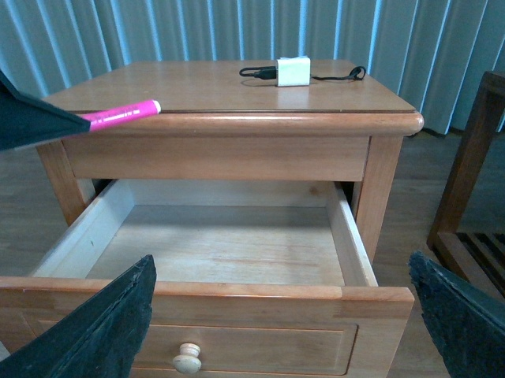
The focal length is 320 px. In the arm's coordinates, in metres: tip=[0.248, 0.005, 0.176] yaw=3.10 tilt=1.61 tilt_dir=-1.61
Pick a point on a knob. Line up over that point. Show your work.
Knob: pixel (187, 358)
Where the gripper would land: below the image
Error right in the image ≈ -0.072 m
Error up in the image ≈ 0.093 m
Image right, in the arm's axes = (cos(yaw), sin(yaw)) = (cos(3.10), sin(3.10)) = (-0.999, 0.042)
Image up, in the arm's axes = (-sin(yaw), cos(yaw)) = (-0.042, -0.999)
Move = error right × image right + error up × image up = -0.072 × (-0.999, 0.042) + 0.093 × (-0.042, -0.999) = (0.068, -0.096) m
New position = tip + move = (0.248, 0.005) + (0.068, -0.096) = (0.316, -0.091) m
Distance to move = √(0.068² + (-0.096)²) = 0.118 m
Lined up before moving (within 0.02 m)? 0.118 ≥ 0.02, so no
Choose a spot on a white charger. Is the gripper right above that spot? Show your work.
White charger: pixel (293, 71)
Where the gripper would land: below the image
Error right in the image ≈ 0.048 m
Error up in the image ≈ 0.402 m
Image right, in the arm's axes = (cos(yaw), sin(yaw)) = (cos(3.10), sin(3.10)) = (-0.999, 0.042)
Image up, in the arm's axes = (-sin(yaw), cos(yaw)) = (-0.042, -0.999)
Move = error right × image right + error up × image up = 0.048 × (-0.999, 0.042) + 0.402 × (-0.042, -0.999) = (-0.065, -0.400) m
New position = tip + move = (0.248, 0.005) + (-0.065, -0.400) = (0.183, -0.395) m
Distance to move = √((-0.065)² + (-0.400)²) = 0.405 m
Lined up (within 0.02 m)? 0.405 ≥ 0.02, so no
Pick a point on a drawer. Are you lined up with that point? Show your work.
Drawer: pixel (79, 237)
Where the gripper would land: below the image
Error right in the image ≈ -0.233 m
Error up in the image ≈ 0.241 m
Image right, in the arm's axes = (cos(yaw), sin(yaw)) = (cos(3.10), sin(3.10)) = (-0.999, 0.042)
Image up, in the arm's axes = (-sin(yaw), cos(yaw)) = (-0.042, -0.999)
Move = error right × image right + error up × image up = -0.233 × (-0.999, 0.042) + 0.241 × (-0.042, -0.999) = (0.223, -0.251) m
New position = tip + move = (0.248, 0.005) + (0.223, -0.251) = (0.471, -0.246) m
Distance to move = √(0.223² + (-0.251)²) = 0.336 m
Lined up (within 0.02 m)? 0.336 ≥ 0.02, so no
